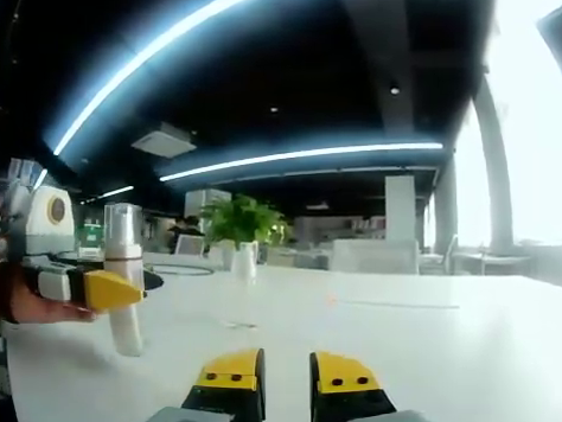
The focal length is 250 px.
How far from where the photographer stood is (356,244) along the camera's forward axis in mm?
1243

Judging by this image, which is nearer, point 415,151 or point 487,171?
point 487,171

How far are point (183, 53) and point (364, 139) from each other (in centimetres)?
284.7

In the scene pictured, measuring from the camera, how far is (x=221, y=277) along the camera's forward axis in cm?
81.9

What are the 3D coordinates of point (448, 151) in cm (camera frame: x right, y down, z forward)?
(283.4, -109.5, 354.5)

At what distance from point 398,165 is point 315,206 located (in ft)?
6.399

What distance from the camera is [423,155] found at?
4.016m

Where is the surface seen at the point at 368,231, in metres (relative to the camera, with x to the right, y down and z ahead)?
(1.819, 0.419, 5.045)

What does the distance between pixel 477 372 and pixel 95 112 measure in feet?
14.133

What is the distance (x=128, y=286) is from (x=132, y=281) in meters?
0.015

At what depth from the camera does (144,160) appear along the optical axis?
4430 mm

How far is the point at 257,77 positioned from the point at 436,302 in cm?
280.0

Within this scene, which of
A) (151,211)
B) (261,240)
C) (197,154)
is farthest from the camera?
(151,211)

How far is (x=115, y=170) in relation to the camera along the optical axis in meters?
4.642

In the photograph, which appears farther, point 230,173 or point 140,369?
point 230,173

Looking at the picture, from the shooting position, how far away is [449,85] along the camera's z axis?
7.249ft

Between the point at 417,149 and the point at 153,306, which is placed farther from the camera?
the point at 417,149

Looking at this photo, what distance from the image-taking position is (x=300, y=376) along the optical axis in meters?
0.197

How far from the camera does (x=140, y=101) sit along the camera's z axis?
2811mm

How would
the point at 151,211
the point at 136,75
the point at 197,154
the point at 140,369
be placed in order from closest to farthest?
the point at 140,369
the point at 136,75
the point at 197,154
the point at 151,211

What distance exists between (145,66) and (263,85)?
4.715ft

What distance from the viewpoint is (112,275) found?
148 millimetres

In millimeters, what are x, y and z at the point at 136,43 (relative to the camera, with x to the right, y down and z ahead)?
(-1445, -1702, 1790)
